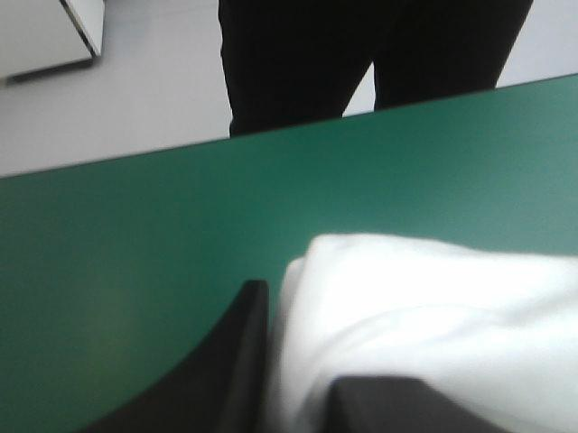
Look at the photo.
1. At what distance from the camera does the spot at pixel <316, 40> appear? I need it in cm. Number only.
48.8
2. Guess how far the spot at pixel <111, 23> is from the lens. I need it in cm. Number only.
214.9
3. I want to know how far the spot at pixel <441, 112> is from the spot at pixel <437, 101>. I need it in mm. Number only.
10
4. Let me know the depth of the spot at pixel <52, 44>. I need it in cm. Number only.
187.1
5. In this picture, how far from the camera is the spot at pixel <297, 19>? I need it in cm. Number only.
46.5
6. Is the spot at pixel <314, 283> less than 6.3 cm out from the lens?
no
